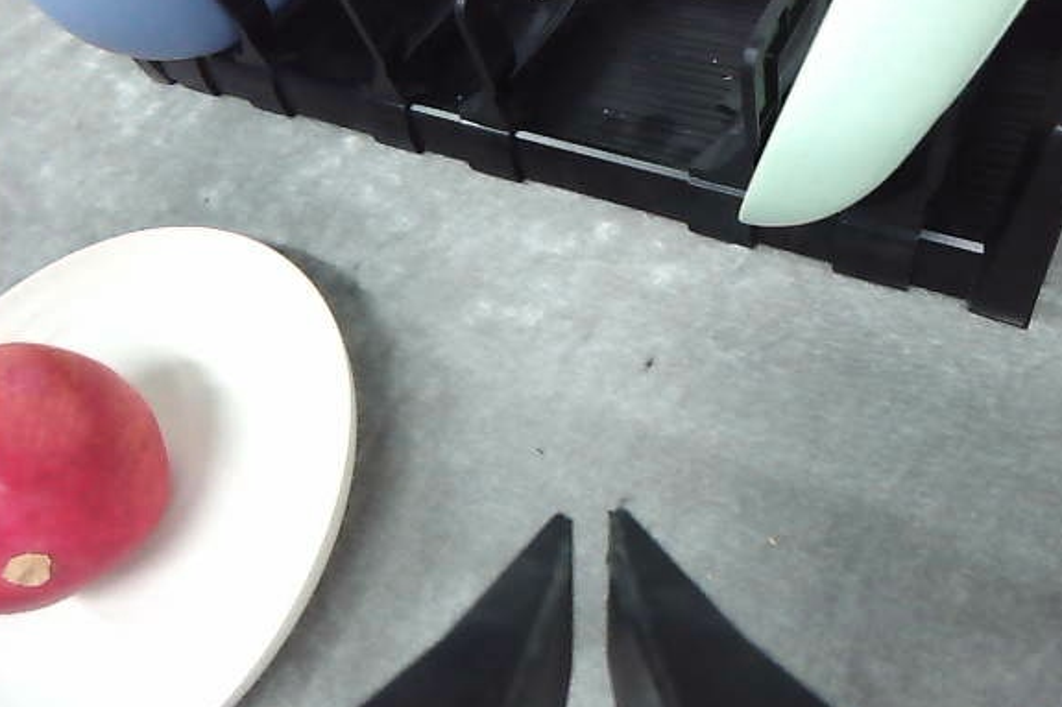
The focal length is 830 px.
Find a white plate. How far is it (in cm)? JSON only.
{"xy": [115, 676], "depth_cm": 25.5}
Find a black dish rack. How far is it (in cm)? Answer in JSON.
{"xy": [612, 61], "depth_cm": 31.8}
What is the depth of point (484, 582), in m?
0.240
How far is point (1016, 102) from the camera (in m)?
0.260
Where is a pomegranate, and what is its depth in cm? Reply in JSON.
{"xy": [78, 471], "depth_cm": 23.1}
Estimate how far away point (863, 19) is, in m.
0.131
